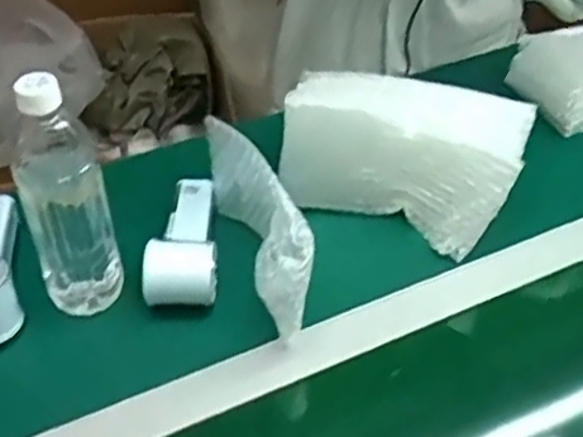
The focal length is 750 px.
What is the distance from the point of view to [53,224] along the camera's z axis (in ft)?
1.923

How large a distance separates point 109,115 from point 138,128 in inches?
2.80

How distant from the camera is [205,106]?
5.486 feet

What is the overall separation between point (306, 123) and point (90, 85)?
33.15 inches

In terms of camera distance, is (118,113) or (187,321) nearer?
(187,321)

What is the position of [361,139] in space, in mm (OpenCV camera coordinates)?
(61, -70, 668)

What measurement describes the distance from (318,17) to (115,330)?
487mm

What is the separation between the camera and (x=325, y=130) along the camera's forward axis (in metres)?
0.665

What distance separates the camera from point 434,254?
0.702 meters

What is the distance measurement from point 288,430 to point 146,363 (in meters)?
0.167

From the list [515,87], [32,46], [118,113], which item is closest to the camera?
[515,87]

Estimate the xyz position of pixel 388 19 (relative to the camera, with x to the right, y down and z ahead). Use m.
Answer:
(0.115, -0.235, 0.891)

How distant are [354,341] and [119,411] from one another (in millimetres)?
202

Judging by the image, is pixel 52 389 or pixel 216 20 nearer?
pixel 52 389

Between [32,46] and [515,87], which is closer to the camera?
[515,87]

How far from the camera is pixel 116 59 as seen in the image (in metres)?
1.693

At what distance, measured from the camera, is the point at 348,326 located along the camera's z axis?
2.083ft

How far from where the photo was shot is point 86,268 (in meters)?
0.616

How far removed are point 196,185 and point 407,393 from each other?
0.292 metres

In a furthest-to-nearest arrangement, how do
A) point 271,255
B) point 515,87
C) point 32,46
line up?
1. point 32,46
2. point 515,87
3. point 271,255

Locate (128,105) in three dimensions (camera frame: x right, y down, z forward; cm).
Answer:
(-33.5, -23.2, 153.2)

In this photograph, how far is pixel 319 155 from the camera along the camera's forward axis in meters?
0.697

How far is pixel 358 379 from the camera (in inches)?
27.37
